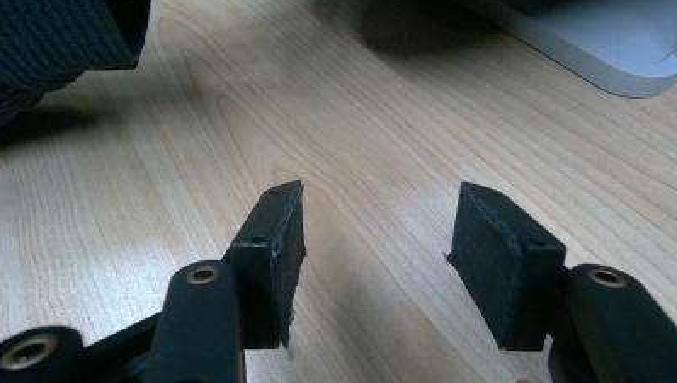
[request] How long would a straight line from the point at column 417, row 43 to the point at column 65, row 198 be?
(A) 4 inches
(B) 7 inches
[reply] (B) 7 inches
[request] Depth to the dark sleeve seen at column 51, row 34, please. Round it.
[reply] 6 inches
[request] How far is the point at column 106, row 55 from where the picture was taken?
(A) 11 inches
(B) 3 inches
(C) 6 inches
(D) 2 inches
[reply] (C) 6 inches
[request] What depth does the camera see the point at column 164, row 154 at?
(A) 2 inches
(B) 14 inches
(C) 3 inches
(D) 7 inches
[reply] (D) 7 inches
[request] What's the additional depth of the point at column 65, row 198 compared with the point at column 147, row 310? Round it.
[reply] 1 inch
